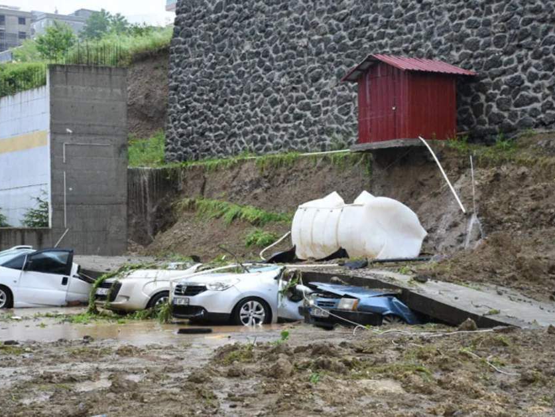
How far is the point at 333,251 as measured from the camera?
21.0 metres

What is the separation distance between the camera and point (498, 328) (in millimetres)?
12673

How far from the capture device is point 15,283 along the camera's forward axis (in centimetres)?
2084

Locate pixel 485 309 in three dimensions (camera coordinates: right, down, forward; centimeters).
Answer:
(299, 146, 1379)

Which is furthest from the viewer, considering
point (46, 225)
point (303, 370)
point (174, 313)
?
point (46, 225)

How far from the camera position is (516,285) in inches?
627

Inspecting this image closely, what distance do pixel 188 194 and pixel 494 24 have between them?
12.0m

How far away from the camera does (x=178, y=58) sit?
33.7m

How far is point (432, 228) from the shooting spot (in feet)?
69.4

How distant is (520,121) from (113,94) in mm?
12708

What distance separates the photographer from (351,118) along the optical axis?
26.5 m

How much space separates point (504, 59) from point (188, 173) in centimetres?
1240

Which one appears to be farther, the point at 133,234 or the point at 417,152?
the point at 133,234

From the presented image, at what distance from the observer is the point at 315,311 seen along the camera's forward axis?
48.8 feet

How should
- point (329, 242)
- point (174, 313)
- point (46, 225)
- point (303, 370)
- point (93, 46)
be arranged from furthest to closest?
point (93, 46)
point (46, 225)
point (329, 242)
point (174, 313)
point (303, 370)

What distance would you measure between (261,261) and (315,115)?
8.52m

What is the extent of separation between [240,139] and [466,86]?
9.60 meters

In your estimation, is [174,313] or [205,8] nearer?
[174,313]

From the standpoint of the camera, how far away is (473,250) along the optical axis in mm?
17834

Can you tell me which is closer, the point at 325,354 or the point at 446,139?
the point at 325,354

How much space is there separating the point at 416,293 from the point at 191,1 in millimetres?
21051

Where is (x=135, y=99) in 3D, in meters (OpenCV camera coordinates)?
(-6.00, -4.59, 40.67)

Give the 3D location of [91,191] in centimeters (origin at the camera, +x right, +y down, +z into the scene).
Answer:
(-556, -51, 2883)
